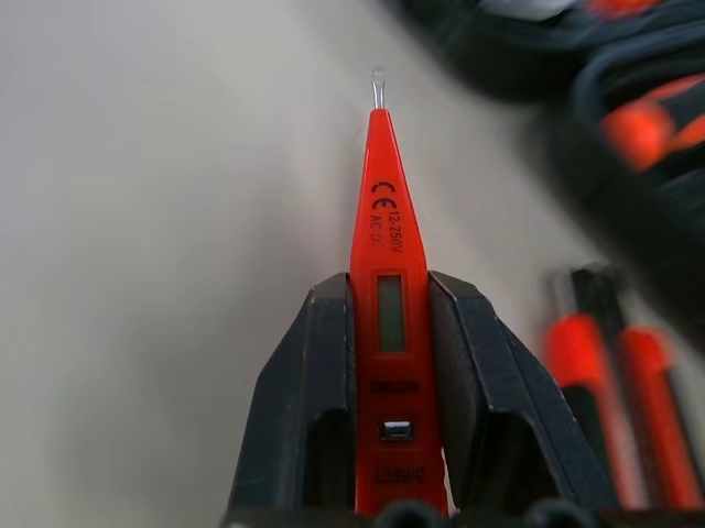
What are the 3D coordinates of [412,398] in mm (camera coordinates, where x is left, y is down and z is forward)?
(-10, 23, 77)

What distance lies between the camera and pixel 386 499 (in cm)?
7.3

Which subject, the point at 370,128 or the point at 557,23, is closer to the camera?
the point at 370,128

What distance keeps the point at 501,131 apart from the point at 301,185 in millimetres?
75

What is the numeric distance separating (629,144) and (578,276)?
44 mm

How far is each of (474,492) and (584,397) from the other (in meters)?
0.047

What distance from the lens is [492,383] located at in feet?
0.201

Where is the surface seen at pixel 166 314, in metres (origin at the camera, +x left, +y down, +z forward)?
(0.042, 0.011, 0.097)

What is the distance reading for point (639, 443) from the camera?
9.8 centimetres

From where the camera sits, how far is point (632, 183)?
120mm

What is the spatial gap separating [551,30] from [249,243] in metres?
0.123

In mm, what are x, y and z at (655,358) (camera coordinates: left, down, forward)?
(-75, 23, 106)

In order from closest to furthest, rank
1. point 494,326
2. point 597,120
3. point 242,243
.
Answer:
point 494,326 → point 242,243 → point 597,120

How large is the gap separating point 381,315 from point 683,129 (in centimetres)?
11.3

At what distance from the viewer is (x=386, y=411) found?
0.076 metres

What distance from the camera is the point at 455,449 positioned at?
68 mm

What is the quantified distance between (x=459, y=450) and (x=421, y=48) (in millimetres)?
143

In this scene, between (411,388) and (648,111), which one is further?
(648,111)

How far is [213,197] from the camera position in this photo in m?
0.113

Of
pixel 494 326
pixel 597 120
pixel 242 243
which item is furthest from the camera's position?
pixel 597 120

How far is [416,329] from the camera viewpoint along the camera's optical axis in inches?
3.22

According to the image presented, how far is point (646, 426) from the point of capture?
100 mm

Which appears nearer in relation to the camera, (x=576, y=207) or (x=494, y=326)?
(x=494, y=326)
